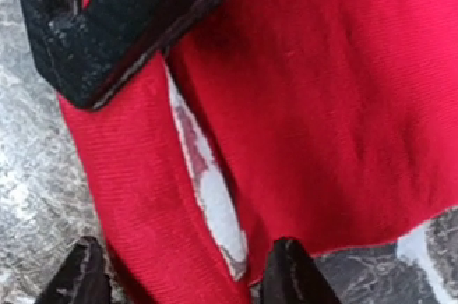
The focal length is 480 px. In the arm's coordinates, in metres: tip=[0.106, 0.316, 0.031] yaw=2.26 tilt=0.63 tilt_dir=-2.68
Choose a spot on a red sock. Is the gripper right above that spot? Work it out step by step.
Red sock: at (444, 28)
Going straight down, the gripper lands at: (187, 264)
Error right in the picture ≈ 0.061 m
Error up in the picture ≈ 0.046 m
Picture right, in the arm's axes = (cos(yaw), sin(yaw)) = (cos(2.26), sin(2.26)) = (-0.636, 0.772)
Picture up, in the arm's axes = (-sin(yaw), cos(yaw)) = (-0.772, -0.636)
Move = error right × picture right + error up × picture up = 0.061 × (-0.636, 0.772) + 0.046 × (-0.772, -0.636) = (-0.074, 0.018) m
New position = tip + move = (0.106, 0.316) + (-0.074, 0.018) = (0.032, 0.334) m
Distance to move = √((-0.074)² + 0.018²) = 0.076 m
Lined up (within 0.02 m)? 0.076 ≥ 0.02, so no
